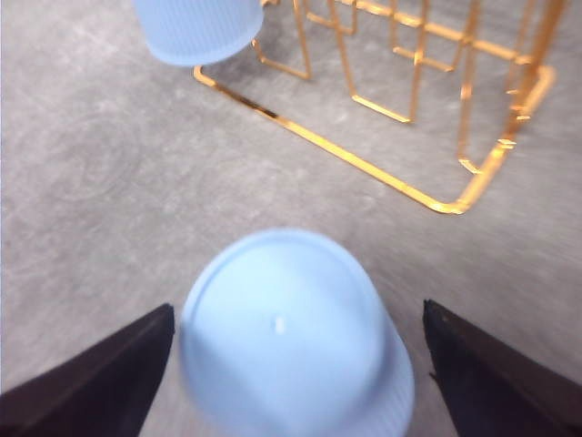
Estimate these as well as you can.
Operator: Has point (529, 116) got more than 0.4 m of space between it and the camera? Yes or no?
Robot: no
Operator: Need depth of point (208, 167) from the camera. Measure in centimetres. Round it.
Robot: 28 cm
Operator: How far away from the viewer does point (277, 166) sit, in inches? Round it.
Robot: 11 in
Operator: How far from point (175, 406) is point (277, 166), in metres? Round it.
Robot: 0.15 m
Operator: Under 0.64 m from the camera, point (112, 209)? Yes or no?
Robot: yes
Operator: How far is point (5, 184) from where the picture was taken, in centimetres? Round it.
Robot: 30 cm
